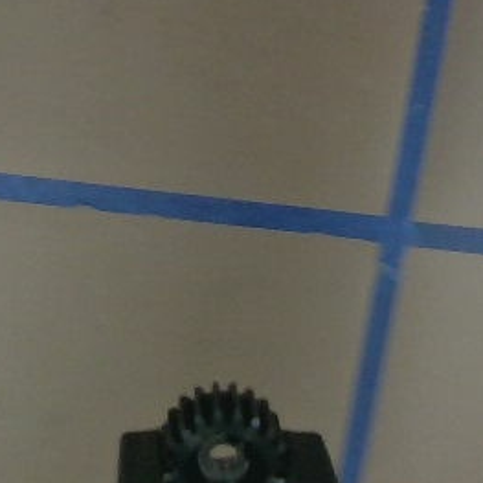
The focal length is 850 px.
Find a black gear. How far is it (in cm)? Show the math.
Location: (221, 436)
Opposite edges: (166, 458), (285, 450)
Apparent size = sqrt((285 - 166)^2 + (458 - 450)^2) = 119 px
Actual size ≈ 2.0 cm
Depth = focal length * actual size / apparent size = 850 * 2.0 / 119 = 14.3 cm
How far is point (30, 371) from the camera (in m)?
0.328
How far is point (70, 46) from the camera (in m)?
0.297
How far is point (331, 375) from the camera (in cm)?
33.5
